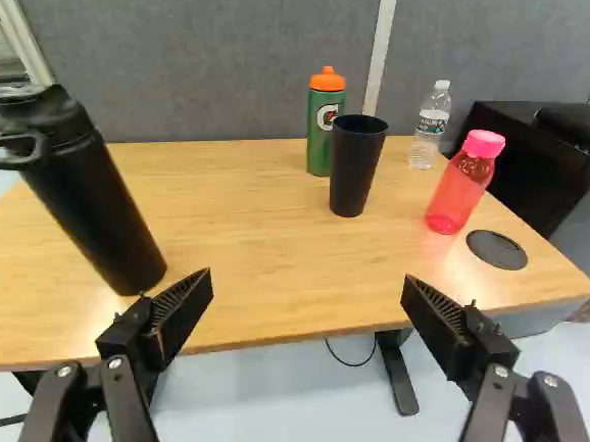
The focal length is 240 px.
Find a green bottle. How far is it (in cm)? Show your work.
Position in the image: (320, 133)
Endpoints: (320, 175), (329, 67)
Size in pixels = √((329 - 320)² + (175 - 67)²) = 108 px
True size ≈ 22.1 cm
Depth = focal length × true size / size in pixels = 240 × 22.1 / 108 = 49.1 cm
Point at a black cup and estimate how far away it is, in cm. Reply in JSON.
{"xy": [356, 167], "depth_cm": 39.8}
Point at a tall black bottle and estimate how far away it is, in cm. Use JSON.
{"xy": [93, 204], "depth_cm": 23.5}
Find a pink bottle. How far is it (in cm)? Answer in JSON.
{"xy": [463, 185], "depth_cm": 38.1}
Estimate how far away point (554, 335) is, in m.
1.012
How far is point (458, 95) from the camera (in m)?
0.768
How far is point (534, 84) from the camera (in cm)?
77.1
